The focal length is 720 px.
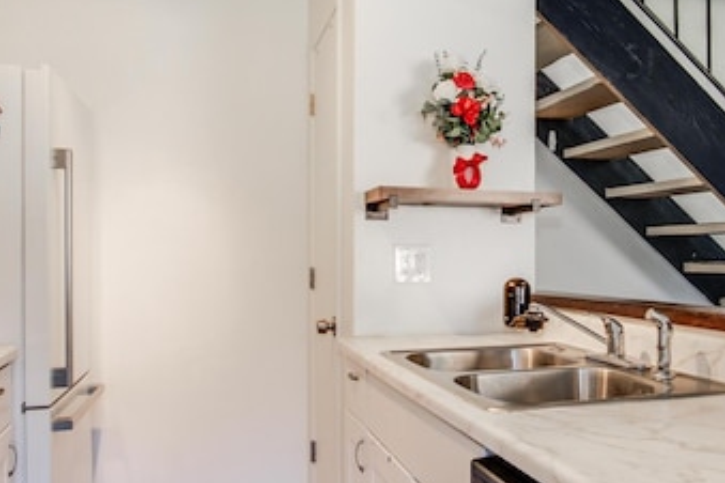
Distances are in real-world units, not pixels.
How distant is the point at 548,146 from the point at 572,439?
238 cm

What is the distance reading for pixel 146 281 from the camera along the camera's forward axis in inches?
129

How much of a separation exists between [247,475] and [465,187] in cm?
182

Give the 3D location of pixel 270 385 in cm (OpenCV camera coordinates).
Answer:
(-40, 65, 336)

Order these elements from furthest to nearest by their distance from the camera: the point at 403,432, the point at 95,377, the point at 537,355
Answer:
the point at 95,377, the point at 537,355, the point at 403,432

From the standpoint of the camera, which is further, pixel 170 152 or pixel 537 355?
pixel 170 152

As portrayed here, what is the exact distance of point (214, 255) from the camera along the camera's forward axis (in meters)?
3.32

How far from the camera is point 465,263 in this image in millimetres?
2395

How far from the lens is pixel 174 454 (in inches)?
130

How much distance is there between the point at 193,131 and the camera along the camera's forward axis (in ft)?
10.8

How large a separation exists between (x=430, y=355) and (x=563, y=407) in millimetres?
725

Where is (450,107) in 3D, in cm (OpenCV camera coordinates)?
(27, -41, 217)

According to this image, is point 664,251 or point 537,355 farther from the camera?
point 664,251

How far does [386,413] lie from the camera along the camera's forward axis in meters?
1.84

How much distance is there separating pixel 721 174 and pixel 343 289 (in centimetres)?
145

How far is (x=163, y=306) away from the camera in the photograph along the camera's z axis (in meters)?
3.29

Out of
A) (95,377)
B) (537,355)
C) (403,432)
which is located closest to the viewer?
(403,432)

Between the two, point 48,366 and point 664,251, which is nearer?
point 48,366

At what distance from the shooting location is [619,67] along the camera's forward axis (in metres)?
2.42

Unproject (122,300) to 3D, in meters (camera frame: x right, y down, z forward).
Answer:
(-0.99, 0.25, 3.25)

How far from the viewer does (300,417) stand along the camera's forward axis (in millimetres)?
3387

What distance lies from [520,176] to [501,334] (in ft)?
1.77

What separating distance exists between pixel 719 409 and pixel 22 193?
80.3 inches
